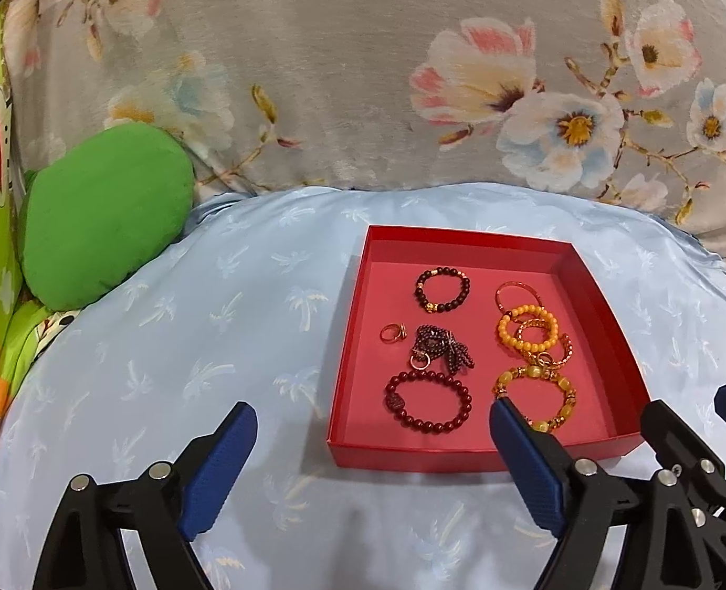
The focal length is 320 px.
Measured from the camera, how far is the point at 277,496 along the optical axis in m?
0.186

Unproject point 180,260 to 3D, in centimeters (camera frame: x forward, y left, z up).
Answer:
(37.9, 24.1, 4.8)

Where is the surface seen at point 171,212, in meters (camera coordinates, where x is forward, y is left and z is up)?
(0.434, 0.300, 0.133)

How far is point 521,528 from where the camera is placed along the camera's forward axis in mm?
157

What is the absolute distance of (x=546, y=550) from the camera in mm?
140

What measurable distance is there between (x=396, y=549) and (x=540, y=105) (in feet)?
1.770

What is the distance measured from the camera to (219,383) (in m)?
0.254

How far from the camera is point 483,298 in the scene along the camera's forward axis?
12.72 inches

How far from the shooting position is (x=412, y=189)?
1.654ft

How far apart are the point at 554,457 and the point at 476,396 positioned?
0.602 ft

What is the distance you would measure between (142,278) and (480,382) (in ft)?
1.395

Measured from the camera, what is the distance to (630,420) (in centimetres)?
18.0

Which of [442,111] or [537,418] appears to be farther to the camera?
[442,111]

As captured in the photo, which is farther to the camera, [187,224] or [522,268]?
[187,224]

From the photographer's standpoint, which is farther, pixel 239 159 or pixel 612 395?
pixel 239 159

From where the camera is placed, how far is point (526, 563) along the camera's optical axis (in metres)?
0.137

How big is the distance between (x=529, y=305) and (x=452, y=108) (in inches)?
11.64

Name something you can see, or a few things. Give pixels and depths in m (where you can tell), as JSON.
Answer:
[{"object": "green cushion", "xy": [103, 218], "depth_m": 0.343}, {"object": "deep red beaded bracelet", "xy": [429, 400]}, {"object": "shallow red tray", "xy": [481, 451], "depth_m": 0.158}, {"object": "small gold ring", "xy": [390, 333]}, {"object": "pale blue palm-print pillow", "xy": [160, 338], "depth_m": 0.290}]
